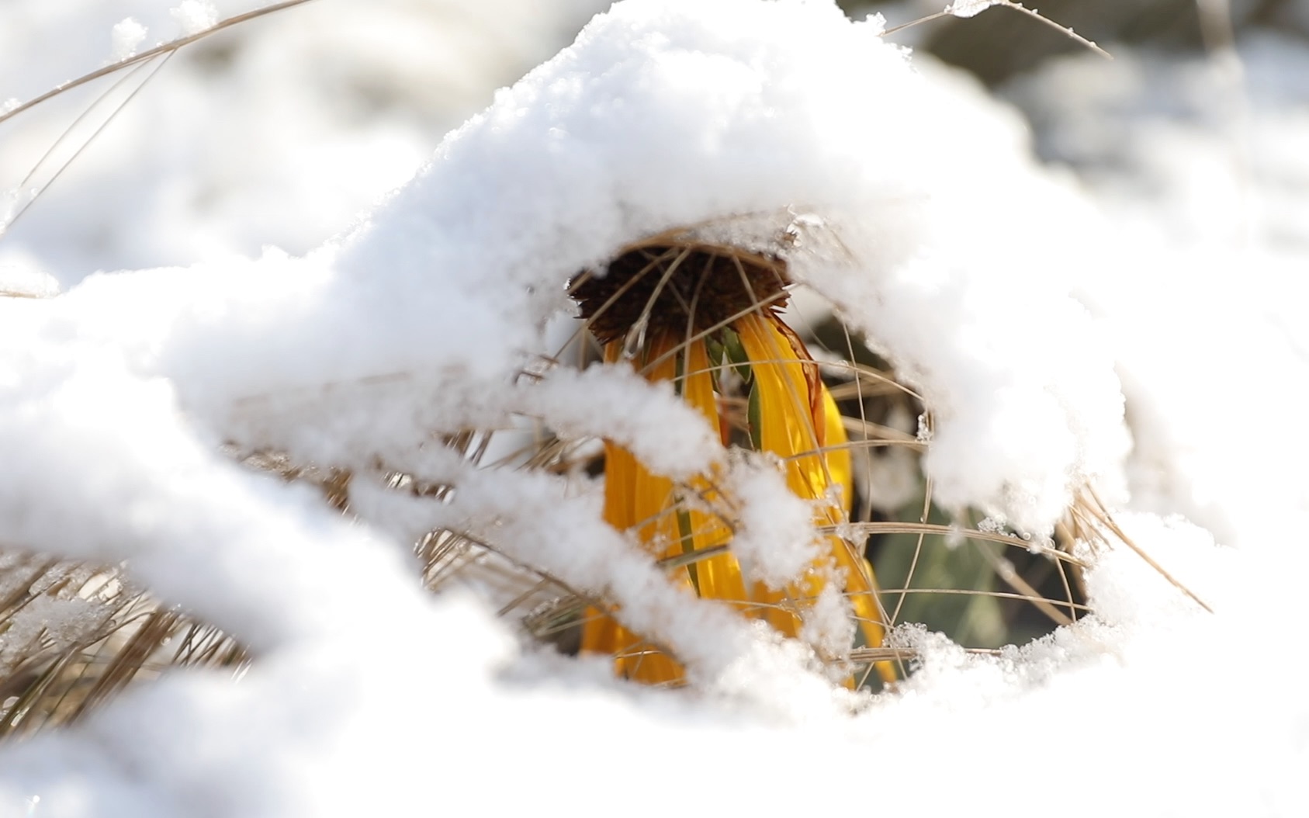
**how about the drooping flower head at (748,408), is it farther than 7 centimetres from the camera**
yes

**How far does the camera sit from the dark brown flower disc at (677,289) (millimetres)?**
Depth: 127 millimetres.

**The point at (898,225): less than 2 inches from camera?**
no

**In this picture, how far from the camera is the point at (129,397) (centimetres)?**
Approximately 9.1 centimetres.

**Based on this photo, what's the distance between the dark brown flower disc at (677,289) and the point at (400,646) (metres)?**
It comes to 0.051 metres.

